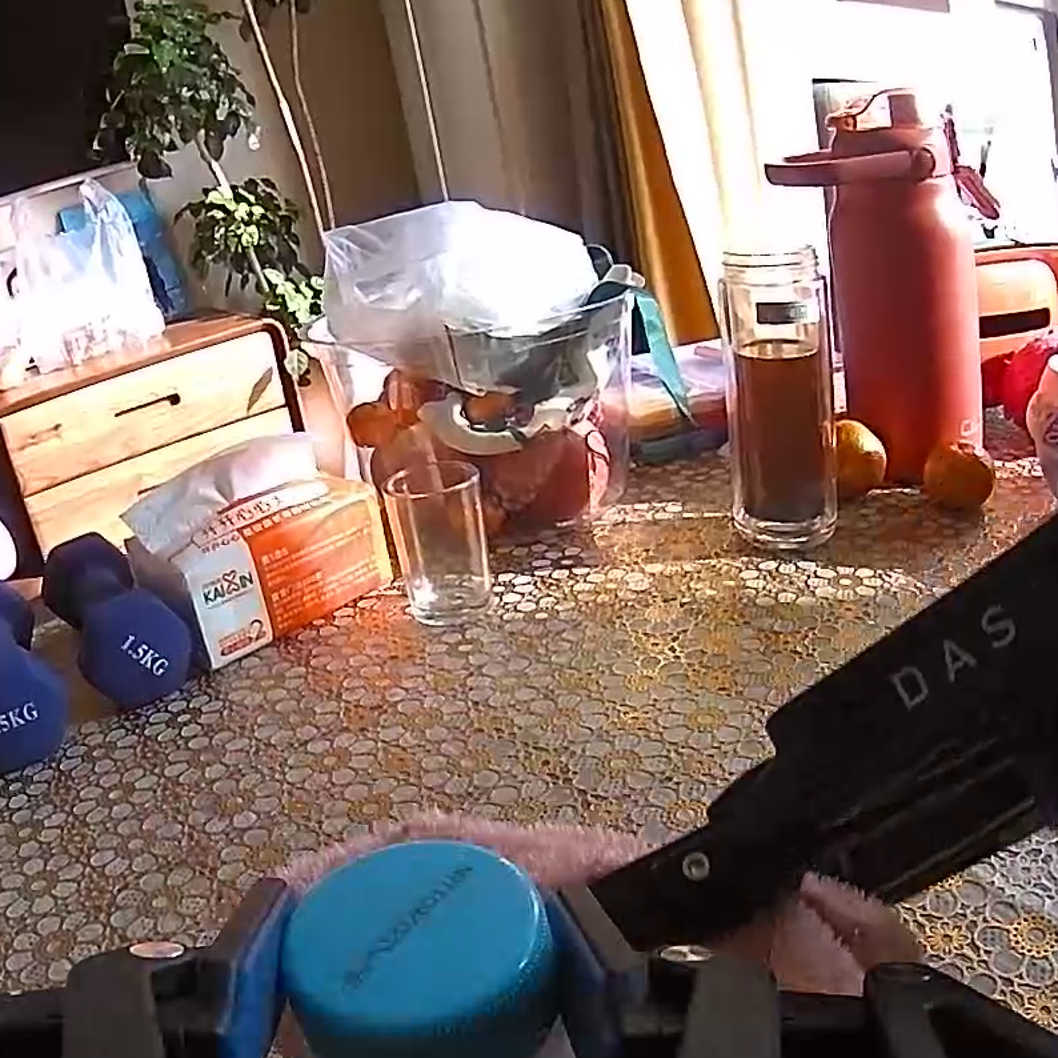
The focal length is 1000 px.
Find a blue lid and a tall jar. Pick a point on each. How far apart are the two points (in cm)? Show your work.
Blue lid: at (416, 968), depth ≈ 11.0 cm
Tall jar: at (782, 392), depth ≈ 50.8 cm
Gap in the image plane ≈ 27.1 cm
Depth gap = 50.8 - 11.0 = 39.8 cm
Distance = √(gap in the image plane² + depth gap²) = √(27.1² + 39.8²) = 48.2 cm
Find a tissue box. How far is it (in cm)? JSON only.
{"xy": [273, 565], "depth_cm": 54.1}
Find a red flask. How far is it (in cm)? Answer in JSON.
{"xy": [900, 285], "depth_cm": 54.3}
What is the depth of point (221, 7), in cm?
150.5
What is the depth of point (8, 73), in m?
1.455
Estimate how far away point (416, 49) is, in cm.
157.6
